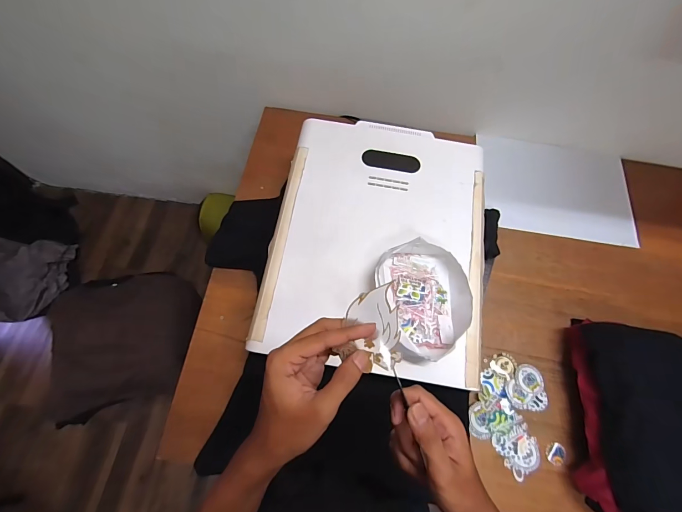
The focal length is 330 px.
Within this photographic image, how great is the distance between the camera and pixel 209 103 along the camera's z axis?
1.640 m

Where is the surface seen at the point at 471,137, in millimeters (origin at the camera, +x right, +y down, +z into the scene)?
(378, -342, 954)

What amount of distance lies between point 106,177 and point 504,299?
1984 mm

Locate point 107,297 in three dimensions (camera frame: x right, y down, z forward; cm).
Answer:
(-68.1, 12.1, 95.9)

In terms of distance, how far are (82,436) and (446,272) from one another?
154.1cm

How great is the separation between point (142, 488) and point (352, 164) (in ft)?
4.716

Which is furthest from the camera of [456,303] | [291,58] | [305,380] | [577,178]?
[291,58]

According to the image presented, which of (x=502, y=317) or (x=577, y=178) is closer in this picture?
(x=502, y=317)

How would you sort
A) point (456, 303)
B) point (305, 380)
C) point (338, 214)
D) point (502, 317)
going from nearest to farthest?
point (305, 380) < point (456, 303) < point (338, 214) < point (502, 317)

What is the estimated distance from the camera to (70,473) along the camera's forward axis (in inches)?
48.62

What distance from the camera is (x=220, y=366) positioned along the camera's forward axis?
67.7 centimetres

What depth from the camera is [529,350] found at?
2.389 ft

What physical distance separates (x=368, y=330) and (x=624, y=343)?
65.9 cm

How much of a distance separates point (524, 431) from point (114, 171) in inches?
80.81

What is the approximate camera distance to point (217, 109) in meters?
1.661

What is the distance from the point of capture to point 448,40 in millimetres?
977

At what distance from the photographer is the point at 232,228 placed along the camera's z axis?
835mm

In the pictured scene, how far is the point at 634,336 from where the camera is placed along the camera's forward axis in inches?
26.16

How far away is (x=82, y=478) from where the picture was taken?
1.241m

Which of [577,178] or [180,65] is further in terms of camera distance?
[180,65]

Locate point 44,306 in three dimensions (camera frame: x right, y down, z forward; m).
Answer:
(-1.344, 0.230, 1.487)

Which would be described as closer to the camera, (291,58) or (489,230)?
(489,230)

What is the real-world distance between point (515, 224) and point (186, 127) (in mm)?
1561
